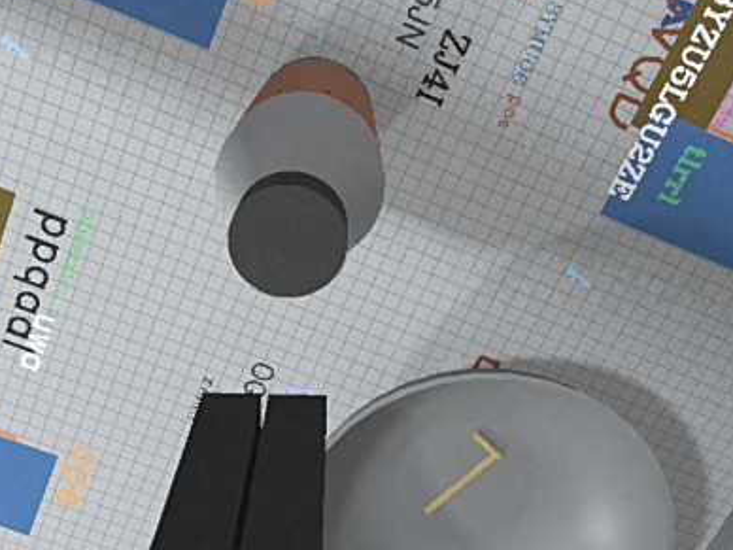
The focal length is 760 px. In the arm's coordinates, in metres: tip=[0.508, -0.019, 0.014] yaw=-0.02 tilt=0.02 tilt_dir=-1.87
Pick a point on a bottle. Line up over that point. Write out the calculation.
Bottle: pixel (293, 205)
Going straight down, the gripper lands at: (296, 245)
Error right in the picture ≈ 0.000 m
Error up in the picture ≈ 0.010 m
Picture right, in the arm's axes = (cos(yaw), sin(yaw)) = (cos(-0.02), sin(-0.02)) = (1.000, -0.020)
Picture up, in the arm's axes = (-sin(yaw), cos(yaw)) = (0.020, 1.000)
Move = error right × picture right + error up × picture up = 0.000 × (1.000, -0.020) + 0.010 × (0.020, 1.000) = (0.000, 0.010) m
New position = tip + move = (0.508, -0.019) + (0.000, 0.010) = (0.508, -0.009) m
Distance to move = √(0.000² + 0.010²) = 0.010 m
Lined up to begin with (within 0.02 m)? 0.010 < 0.02, so yes
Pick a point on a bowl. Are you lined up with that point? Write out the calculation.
Bowl: pixel (518, 498)
Going straight down, the gripper lands at: (296, 245)
Error right in the picture ≈ 0.109 m
Error up in the picture ≈ -0.202 m
Picture right, in the arm's axes = (cos(yaw), sin(yaw)) = (cos(-0.02), sin(-0.02)) = (1.000, -0.020)
Picture up, in the arm's axes = (-sin(yaw), cos(yaw)) = (0.020, 1.000)
Move = error right × picture right + error up × picture up = 0.109 × (1.000, -0.020) + (-0.202) × (0.020, 1.000) = (0.105, -0.204) m
New position = tip + move = (0.508, -0.019) + (0.105, -0.204) = (0.613, -0.223) m
Distance to move = √(0.105² + (-0.204)²) = 0.229 m
Lined up (within 0.02 m)? 0.229 ≥ 0.02, so no
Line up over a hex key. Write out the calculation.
Hex key: pixel (469, 475)
Going straight down, the gripper lands at: (296, 245)
Error right in the picture ≈ 0.082 m
Error up in the picture ≈ -0.186 m
Picture right, in the arm's axes = (cos(yaw), sin(yaw)) = (cos(-0.02), sin(-0.02)) = (1.000, -0.020)
Picture up, in the arm's axes = (-sin(yaw), cos(yaw)) = (0.020, 1.000)
Move = error right × picture right + error up × picture up = 0.082 × (1.000, -0.020) + (-0.186) × (0.020, 1.000) = (0.078, -0.188) m
New position = tip + move = (0.508, -0.019) + (0.078, -0.188) = (0.586, -0.207) m
Distance to move = √(0.078² + (-0.188)²) = 0.204 m
Lined up to begin with (within 0.02 m)? 0.204 ≥ 0.02, so no
